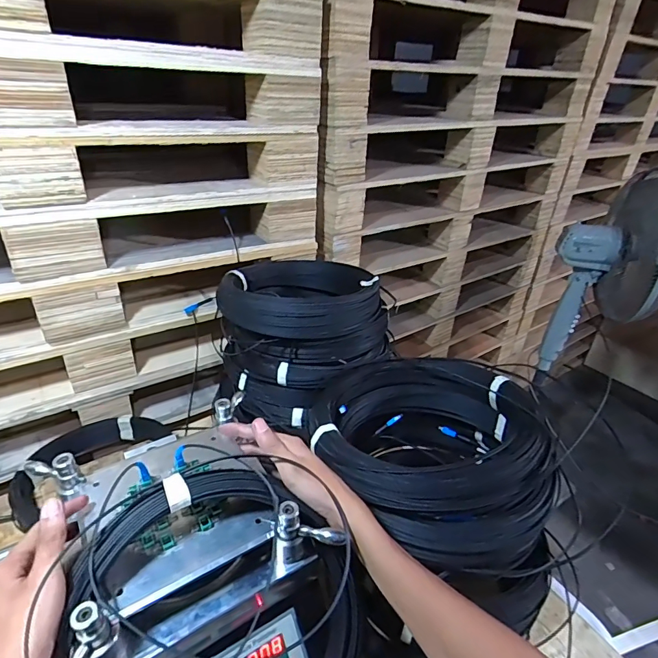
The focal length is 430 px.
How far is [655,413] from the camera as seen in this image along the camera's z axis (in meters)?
2.232

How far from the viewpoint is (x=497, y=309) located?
1717mm

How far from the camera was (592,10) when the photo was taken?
1155 millimetres

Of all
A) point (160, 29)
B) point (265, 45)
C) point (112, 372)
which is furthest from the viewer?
point (160, 29)

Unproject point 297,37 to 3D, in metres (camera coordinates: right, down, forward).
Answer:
(-0.057, -0.530, 0.775)

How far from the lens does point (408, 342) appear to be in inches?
60.00

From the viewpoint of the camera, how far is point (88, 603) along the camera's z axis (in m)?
0.330

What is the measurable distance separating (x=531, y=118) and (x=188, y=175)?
1.059m

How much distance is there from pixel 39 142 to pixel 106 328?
337 mm

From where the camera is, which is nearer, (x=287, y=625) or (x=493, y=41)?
(x=287, y=625)

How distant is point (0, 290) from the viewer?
708mm

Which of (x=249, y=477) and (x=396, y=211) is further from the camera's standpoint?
(x=396, y=211)

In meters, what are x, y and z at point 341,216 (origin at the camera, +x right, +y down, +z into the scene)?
(0.030, -0.267, 1.010)

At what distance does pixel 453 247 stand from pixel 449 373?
734mm

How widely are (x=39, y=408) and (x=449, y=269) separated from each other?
3.766 ft

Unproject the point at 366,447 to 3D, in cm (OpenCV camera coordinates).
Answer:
(6.9, 21.5, 77.3)

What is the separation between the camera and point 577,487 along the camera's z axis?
168.0 cm

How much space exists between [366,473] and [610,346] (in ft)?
7.628

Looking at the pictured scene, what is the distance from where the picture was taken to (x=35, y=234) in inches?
27.55

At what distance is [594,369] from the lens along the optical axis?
2525mm

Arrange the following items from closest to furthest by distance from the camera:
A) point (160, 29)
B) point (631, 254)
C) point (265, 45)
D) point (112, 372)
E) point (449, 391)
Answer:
point (449, 391) < point (265, 45) < point (112, 372) < point (160, 29) < point (631, 254)

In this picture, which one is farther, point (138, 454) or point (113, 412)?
point (113, 412)

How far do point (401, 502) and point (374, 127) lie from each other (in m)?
0.819
